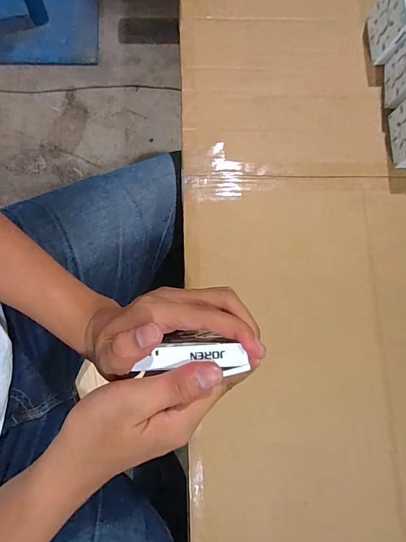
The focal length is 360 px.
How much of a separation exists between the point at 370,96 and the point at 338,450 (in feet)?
1.750

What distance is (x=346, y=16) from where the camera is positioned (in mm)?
612

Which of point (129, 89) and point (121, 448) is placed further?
point (129, 89)

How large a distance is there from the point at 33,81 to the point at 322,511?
152.7 centimetres

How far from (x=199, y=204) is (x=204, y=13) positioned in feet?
1.038

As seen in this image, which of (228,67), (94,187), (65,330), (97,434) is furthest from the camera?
(228,67)

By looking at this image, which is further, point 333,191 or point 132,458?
point 333,191

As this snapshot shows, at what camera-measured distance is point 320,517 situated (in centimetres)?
48.2

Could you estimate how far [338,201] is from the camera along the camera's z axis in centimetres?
55.0

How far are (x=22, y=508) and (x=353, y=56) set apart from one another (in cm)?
72.4

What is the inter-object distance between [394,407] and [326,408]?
0.090 meters

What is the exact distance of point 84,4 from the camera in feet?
4.470

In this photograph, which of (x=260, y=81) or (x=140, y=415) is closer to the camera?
(x=140, y=415)

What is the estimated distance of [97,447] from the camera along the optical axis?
237 millimetres

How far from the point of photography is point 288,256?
540 millimetres

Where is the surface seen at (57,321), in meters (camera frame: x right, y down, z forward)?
(-0.133, 0.046, 0.321)

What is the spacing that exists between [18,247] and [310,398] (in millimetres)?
422

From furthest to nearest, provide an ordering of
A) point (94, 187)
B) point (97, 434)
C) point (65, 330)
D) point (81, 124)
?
1. point (81, 124)
2. point (94, 187)
3. point (65, 330)
4. point (97, 434)

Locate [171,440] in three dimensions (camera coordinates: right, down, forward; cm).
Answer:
(-2.3, 11.5, 24.7)

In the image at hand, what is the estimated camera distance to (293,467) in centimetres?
49.6

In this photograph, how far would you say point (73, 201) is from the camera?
48.9 cm

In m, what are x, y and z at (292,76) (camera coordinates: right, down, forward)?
(0.140, -0.307, 0.585)

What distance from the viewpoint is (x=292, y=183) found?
549mm
